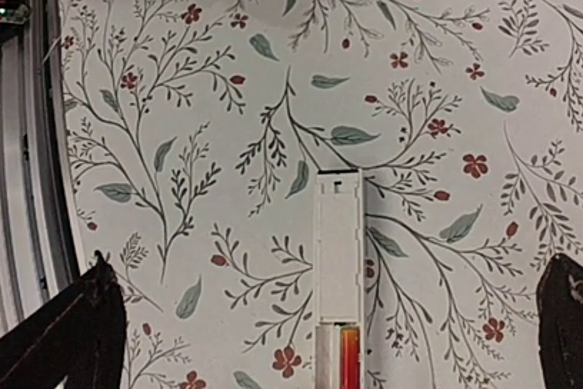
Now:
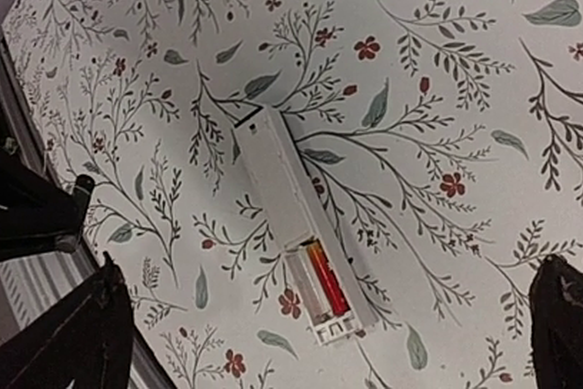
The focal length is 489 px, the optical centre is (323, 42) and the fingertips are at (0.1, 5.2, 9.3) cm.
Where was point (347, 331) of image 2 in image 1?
out of view
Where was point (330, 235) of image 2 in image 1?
[364, 323]
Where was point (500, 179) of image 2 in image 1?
[535, 344]
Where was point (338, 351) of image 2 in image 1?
out of view
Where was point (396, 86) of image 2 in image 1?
[486, 216]
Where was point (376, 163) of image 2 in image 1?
[436, 277]
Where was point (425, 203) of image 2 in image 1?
[462, 334]
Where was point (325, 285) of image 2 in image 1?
[343, 371]
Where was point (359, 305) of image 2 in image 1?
out of view
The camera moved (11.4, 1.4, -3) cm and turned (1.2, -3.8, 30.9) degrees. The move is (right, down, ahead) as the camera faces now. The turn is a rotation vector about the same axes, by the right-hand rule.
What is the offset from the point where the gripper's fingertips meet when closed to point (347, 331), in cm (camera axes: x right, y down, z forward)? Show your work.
Same point in image 1: out of view, so can't triangulate
Estimated depth ≈ 22.5 cm
Right of the camera ≈ 1.3 cm
Down from the camera ≈ 15.1 cm
Offset = (right, down, depth) − fingertips = (1.3, 15.1, 22.5) − (0.1, 5.2, 9.3) = (1.2, 9.9, 13.2) cm
Would the fingertips close on that exact spot? no
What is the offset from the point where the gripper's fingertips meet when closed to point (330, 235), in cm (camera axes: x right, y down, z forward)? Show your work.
Same point in image 1: (364, 323)
Lens distortion: too large to triangulate
Estimated depth ≈ 26.7 cm
Right of the camera ≈ 0.4 cm
Down from the camera ≈ 11.1 cm
Offset = (right, down, depth) − fingertips = (0.4, 11.1, 26.7) − (0.1, 5.2, 9.3) = (0.3, 5.9, 17.4) cm
Would the fingertips close on that exact spot? no
